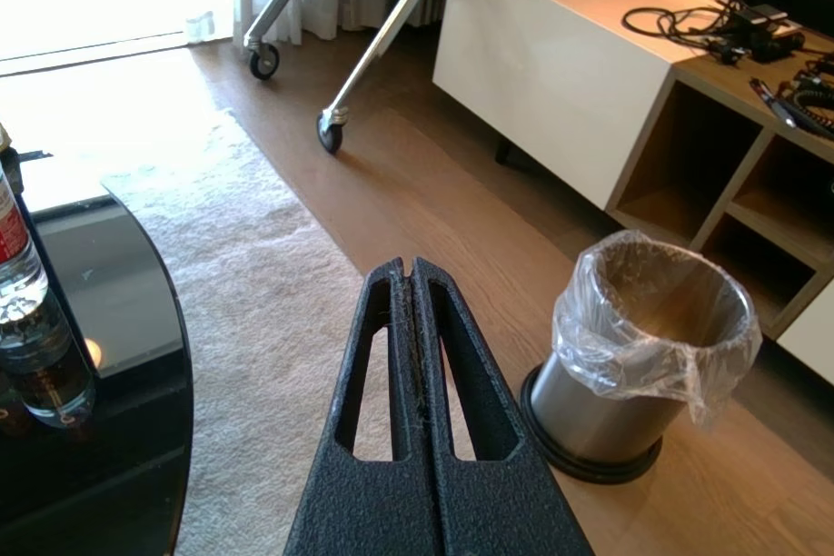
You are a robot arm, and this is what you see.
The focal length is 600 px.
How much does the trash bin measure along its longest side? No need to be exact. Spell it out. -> three hundred sixty-six millimetres
